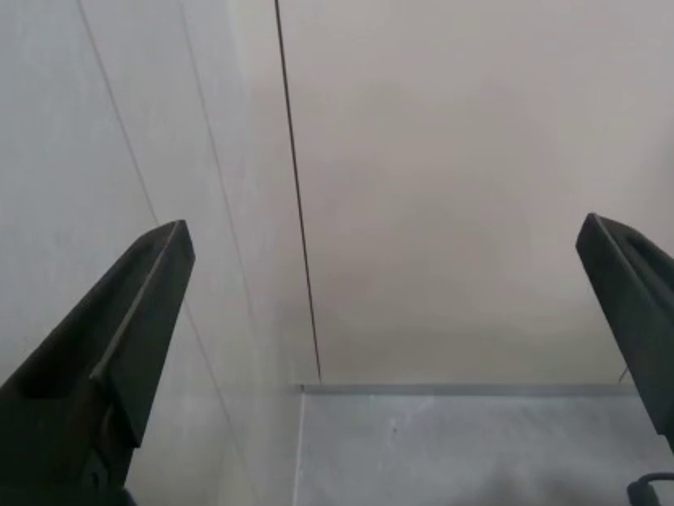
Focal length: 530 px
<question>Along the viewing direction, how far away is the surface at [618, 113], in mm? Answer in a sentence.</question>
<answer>The distance from the camera to the surface at [618, 113] is 421 mm.</answer>
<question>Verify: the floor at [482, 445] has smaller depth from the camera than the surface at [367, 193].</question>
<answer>no</answer>
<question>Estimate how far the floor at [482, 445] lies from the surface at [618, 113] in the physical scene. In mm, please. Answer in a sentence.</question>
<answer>The distance of the surface at [618, 113] from the floor at [482, 445] is about 503 mm.</answer>
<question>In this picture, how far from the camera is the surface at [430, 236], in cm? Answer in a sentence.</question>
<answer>The estimated depth of the surface at [430, 236] from the camera is 51.4 cm.</answer>
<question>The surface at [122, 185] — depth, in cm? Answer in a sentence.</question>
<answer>The surface at [122, 185] sits 20.8 cm from the camera.</answer>
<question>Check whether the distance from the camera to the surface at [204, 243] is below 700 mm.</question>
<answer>yes</answer>
